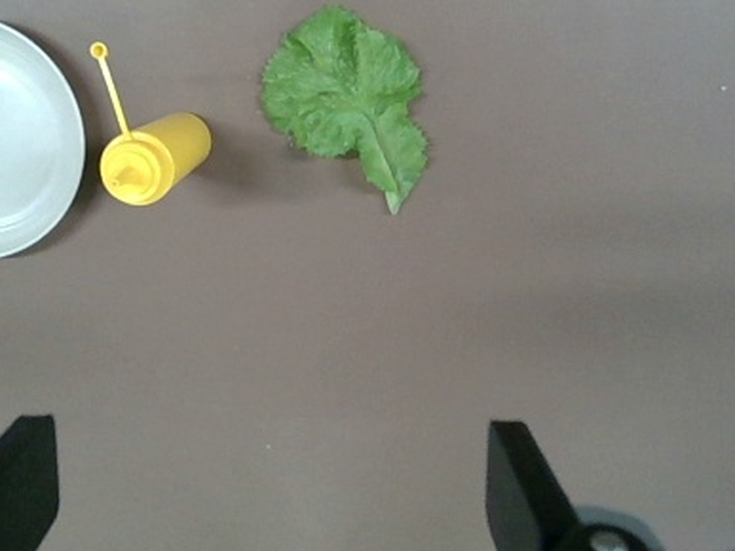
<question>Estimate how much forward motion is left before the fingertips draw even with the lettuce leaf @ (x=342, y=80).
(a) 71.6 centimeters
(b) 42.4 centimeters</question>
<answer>b</answer>
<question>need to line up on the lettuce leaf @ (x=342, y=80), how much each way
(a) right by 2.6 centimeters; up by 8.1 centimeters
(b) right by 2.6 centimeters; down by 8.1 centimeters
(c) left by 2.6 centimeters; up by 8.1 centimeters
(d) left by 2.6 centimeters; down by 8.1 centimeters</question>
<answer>a</answer>
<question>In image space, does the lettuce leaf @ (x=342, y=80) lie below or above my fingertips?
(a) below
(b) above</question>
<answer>b</answer>
